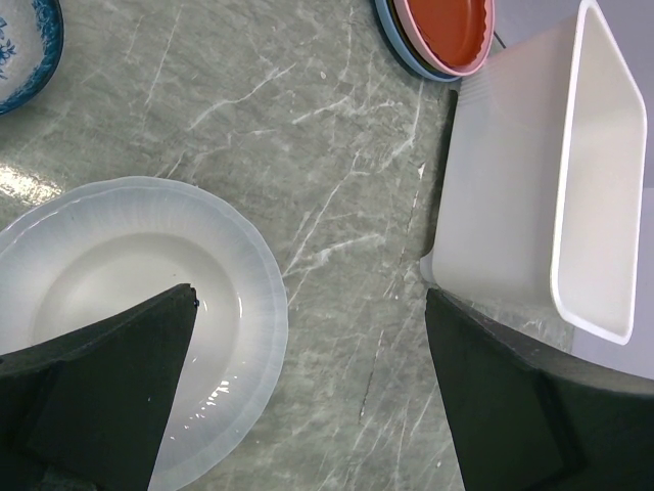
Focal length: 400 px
Of the spot at (251, 470) and the spot at (35, 447), the one sitting further away is the spot at (251, 470).
The spot at (362, 113) is at a depth of 0.436 m.
The camera is separated from the spot at (335, 477) by 0.412 m.
Taking depth into account, the spot at (59, 396) and the spot at (35, 447) are 0.009 m apart.
